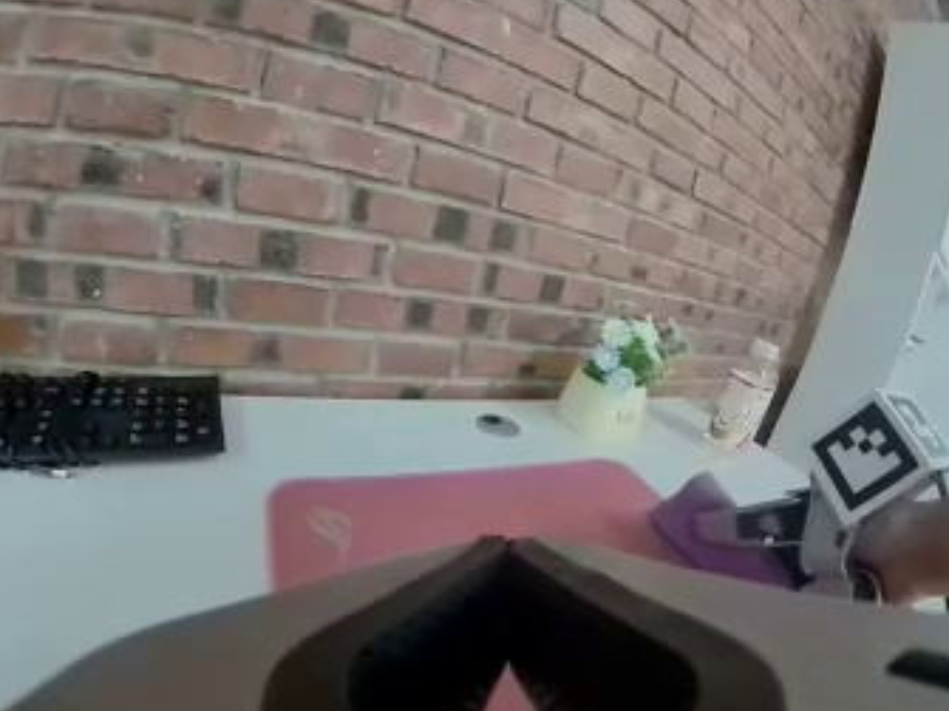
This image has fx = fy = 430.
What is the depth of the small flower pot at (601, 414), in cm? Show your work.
Actual size: about 12.2 cm
Opposite edges: (560, 396), (641, 424)
Size in the image = sqrt((641 - 560)^2 + (424 - 396)^2) = 86 px
Depth = focal length * actual size / size in the image = 430 * 12.2 / 86 = 61.0 cm
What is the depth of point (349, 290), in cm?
47.7
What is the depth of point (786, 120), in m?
0.784
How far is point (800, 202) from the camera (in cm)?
92.1
